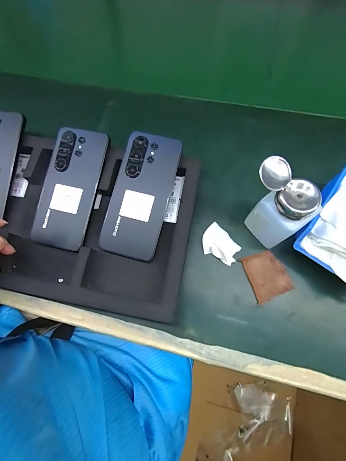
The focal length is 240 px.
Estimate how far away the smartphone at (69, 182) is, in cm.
32.7
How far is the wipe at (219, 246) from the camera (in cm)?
31.6
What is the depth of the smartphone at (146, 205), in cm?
31.6
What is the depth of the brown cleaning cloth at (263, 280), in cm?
30.7
